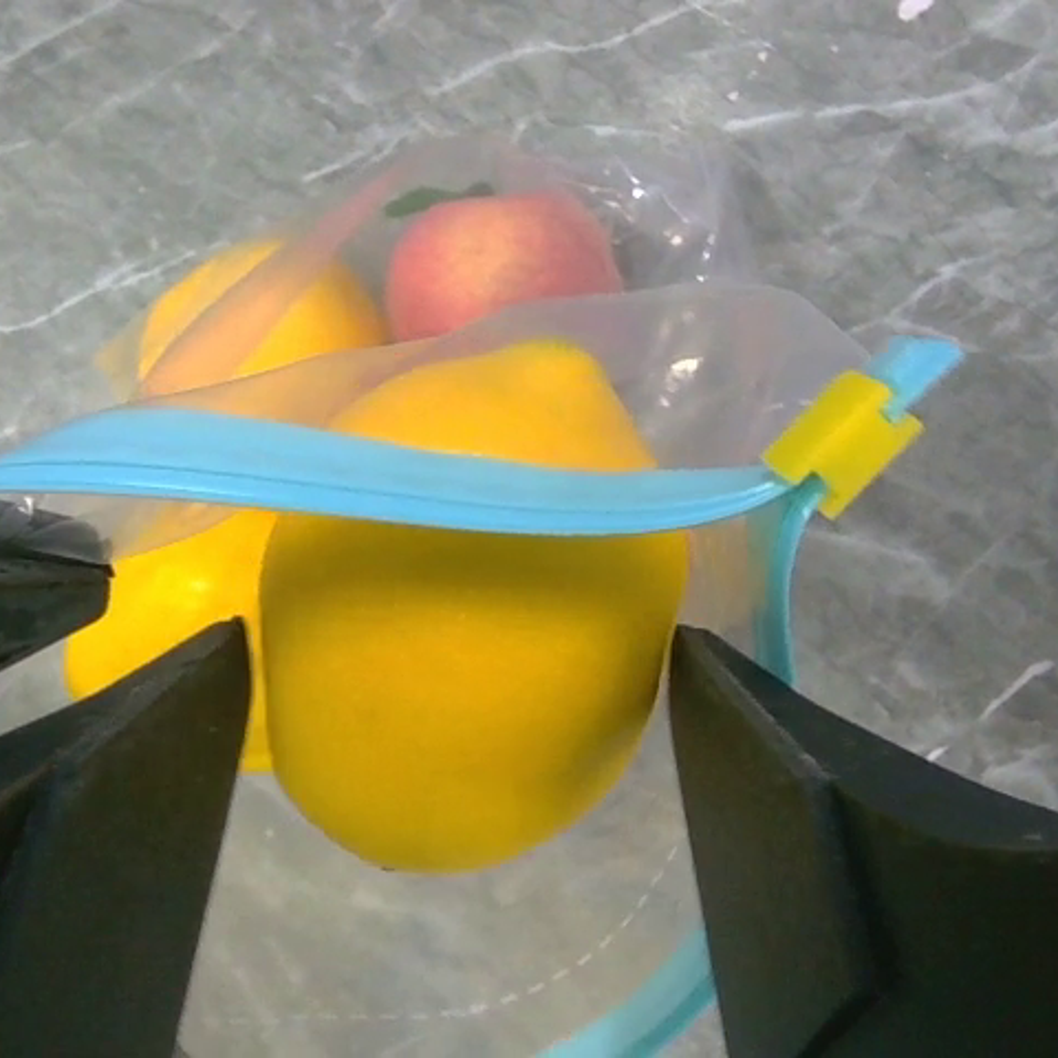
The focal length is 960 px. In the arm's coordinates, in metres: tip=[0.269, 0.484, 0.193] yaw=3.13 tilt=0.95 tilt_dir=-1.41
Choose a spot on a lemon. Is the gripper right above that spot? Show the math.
Lemon: pixel (459, 644)
Where the gripper would land: (463, 644)
Offset right in the picture ≈ 0.006 m
Offset up in the picture ≈ 0.002 m
Picture right, in the arm's axes = (cos(yaw), sin(yaw)) = (cos(3.13), sin(3.13)) = (-1.000, 0.012)
Picture up, in the arm's axes = (-sin(yaw), cos(yaw)) = (-0.012, -1.000)
Move = offset right × picture right + offset up × picture up = 0.006 × (-1.000, 0.012) + 0.002 × (-0.012, -1.000) = (-0.006, -0.002) m
Target = tip + move = (0.269, 0.484) + (-0.006, -0.002) = (0.263, 0.482) m
Length of the move = √((-0.006)² + (-0.002)²) = 0.006 m
Lined up (within 0.02 m)? 0.006 < 0.02, so yes
